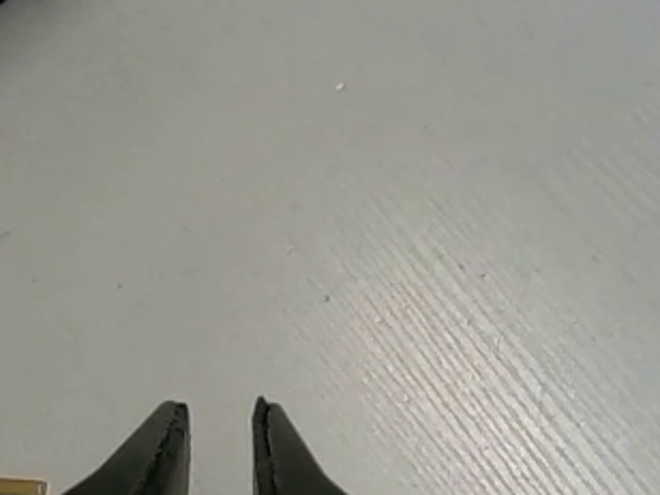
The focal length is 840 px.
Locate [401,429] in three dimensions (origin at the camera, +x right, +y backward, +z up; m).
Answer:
(0.026, -0.302, -0.066)

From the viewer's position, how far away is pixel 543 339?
0.309 m

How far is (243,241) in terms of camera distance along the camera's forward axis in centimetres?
33.4

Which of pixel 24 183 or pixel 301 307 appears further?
pixel 24 183

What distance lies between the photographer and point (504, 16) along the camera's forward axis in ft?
1.173

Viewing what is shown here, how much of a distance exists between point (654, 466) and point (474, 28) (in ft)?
0.603

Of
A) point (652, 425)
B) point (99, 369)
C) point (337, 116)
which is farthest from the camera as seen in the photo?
point (337, 116)

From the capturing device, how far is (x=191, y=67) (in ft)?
1.196

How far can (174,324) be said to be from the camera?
1.062ft

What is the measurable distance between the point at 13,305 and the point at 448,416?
178 mm

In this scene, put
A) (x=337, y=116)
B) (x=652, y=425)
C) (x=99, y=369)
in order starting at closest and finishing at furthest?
1. (x=652, y=425)
2. (x=99, y=369)
3. (x=337, y=116)

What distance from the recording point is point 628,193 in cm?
32.6

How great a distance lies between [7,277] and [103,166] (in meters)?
0.062

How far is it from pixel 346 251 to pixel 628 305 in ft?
0.343

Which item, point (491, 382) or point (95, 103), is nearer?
point (491, 382)

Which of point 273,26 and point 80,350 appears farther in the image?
point 273,26

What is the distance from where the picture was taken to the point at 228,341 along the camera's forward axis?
31.9cm

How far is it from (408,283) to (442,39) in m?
0.106

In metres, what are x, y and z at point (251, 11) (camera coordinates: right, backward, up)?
(-0.035, -0.371, 0.101)

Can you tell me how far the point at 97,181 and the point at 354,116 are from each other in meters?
0.110

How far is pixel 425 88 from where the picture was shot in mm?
349

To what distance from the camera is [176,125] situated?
35.5 cm

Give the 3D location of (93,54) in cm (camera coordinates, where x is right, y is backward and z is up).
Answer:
(-10.5, -37.2, 8.5)
